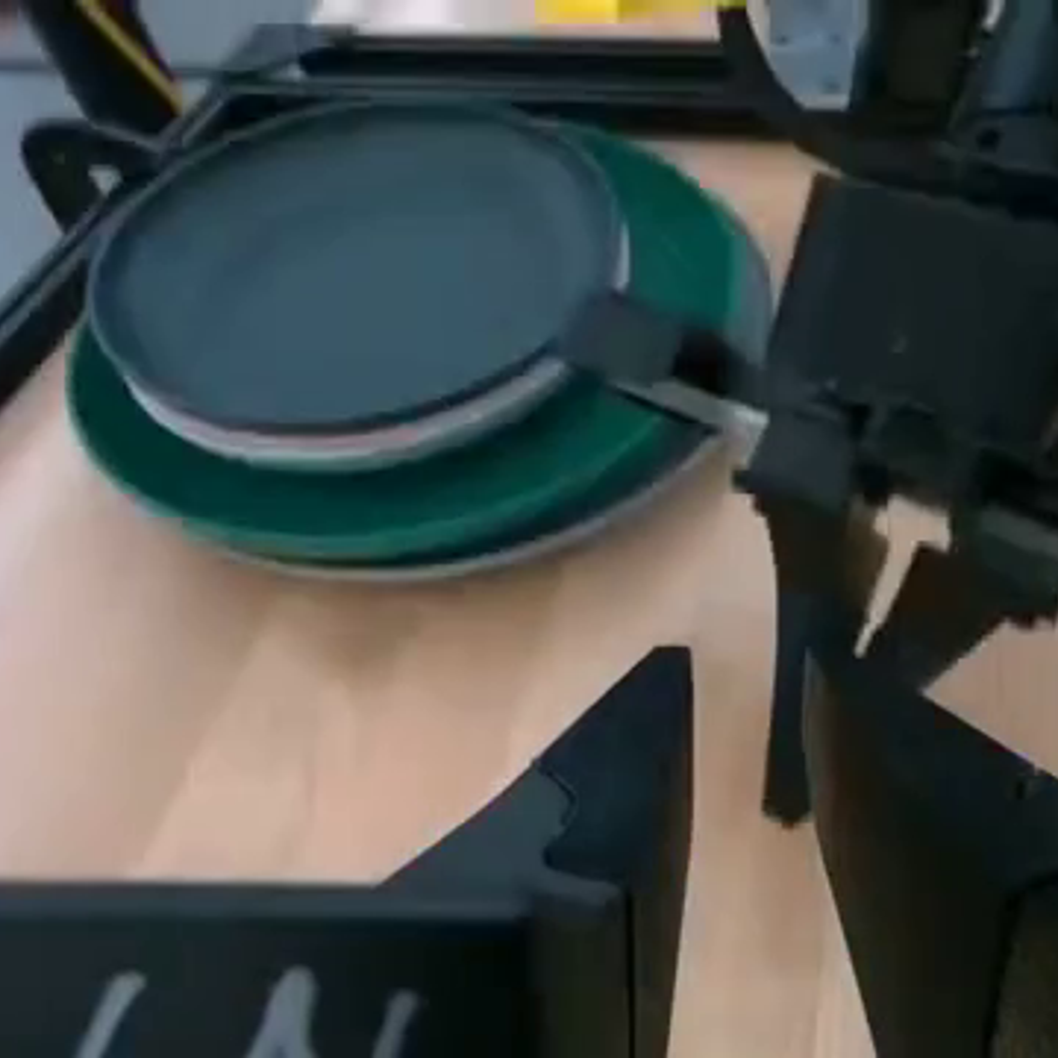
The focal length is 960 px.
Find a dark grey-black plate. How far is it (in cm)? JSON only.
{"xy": [348, 268], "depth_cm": 37.1}
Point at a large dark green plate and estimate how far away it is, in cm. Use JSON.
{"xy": [448, 504], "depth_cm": 31.0}
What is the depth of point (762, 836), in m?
0.269
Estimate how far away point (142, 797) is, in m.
0.288
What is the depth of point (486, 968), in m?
0.035
